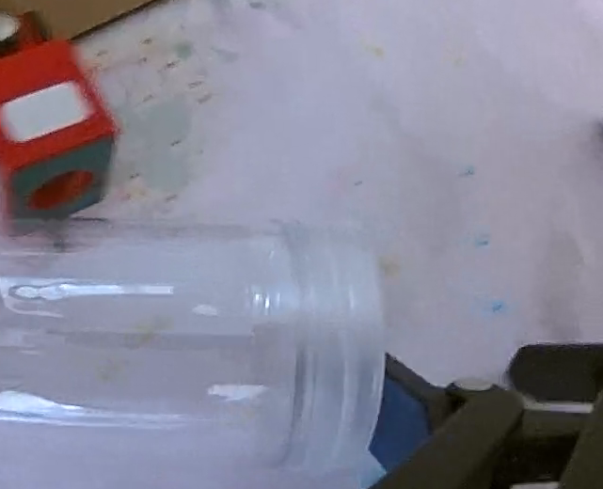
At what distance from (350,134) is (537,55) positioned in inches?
3.61

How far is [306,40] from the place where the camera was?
22.9 centimetres

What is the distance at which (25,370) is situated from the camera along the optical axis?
0.129 m

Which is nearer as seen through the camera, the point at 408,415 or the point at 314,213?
the point at 408,415

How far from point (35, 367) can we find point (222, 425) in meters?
0.040

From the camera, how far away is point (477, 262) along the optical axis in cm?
19.6

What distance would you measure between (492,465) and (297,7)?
188 millimetres

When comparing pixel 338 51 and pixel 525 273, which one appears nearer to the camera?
pixel 525 273

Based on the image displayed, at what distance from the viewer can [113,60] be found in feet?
0.687

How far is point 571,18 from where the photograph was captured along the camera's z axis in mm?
266

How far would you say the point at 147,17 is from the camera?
221 mm

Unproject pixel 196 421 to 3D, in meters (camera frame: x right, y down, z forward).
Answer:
(-0.020, 0.036, 0.139)

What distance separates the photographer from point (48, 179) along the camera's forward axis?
0.470 ft

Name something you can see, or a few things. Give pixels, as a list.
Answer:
- clear plastic jar (134, 338)

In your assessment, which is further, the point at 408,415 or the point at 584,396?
the point at 584,396

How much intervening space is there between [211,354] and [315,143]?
8.9 centimetres

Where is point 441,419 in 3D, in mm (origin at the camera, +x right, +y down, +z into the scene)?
(23, 27, 106)

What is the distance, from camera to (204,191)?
19.2cm
